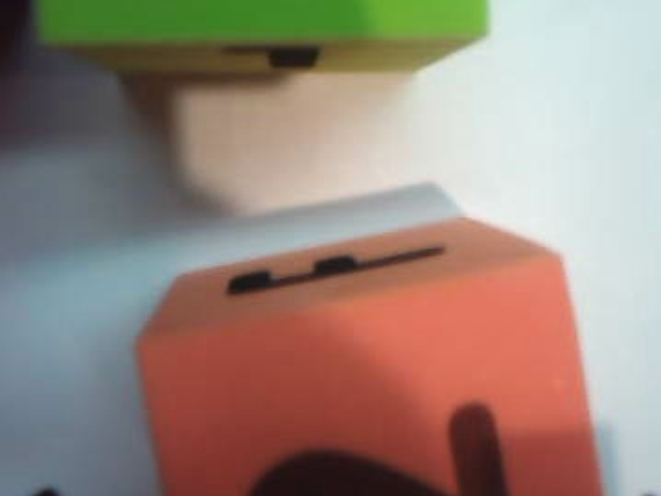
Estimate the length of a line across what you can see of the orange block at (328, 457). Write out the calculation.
True size ≈ 4.8 cm
Opposite edges: (165, 484), (589, 415)
Size in the image = √((589 − 165)² + (484 − 415)²) = 430 px
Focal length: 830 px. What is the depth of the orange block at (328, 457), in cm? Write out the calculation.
Distance from the camera = focal length × true size ÷ size in the image = 830 × 4.8 ÷ 430 = 9.3 cm
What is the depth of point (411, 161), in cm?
14.8
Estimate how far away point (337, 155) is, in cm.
14.5
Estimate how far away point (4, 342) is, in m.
0.14
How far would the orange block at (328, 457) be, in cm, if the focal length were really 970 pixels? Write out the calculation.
Distance from the camera = focal length × true size ÷ size in the image = 970 × 4.8 ÷ 430 = 10.8 cm
